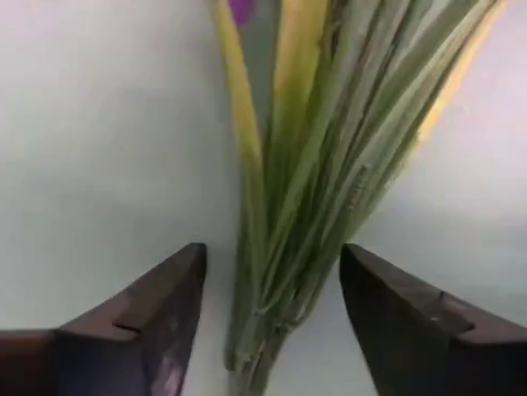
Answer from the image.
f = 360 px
What is the fingertip distance to the purple artificial flower (mm)? Answer in a sentence.
That's about 67 millimetres.
